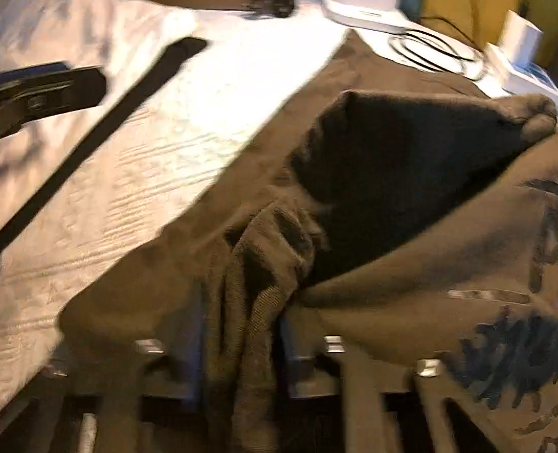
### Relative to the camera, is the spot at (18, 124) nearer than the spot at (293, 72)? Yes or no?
yes

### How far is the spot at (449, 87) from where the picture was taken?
21.7 centimeters

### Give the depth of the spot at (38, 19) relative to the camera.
19.0 centimeters

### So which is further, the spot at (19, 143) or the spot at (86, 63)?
the spot at (86, 63)

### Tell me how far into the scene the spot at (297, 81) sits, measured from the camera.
22.8 centimeters

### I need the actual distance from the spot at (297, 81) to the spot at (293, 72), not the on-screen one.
1.4 centimeters

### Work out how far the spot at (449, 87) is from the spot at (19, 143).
32.9 centimeters

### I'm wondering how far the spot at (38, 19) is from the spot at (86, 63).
9.6 centimeters

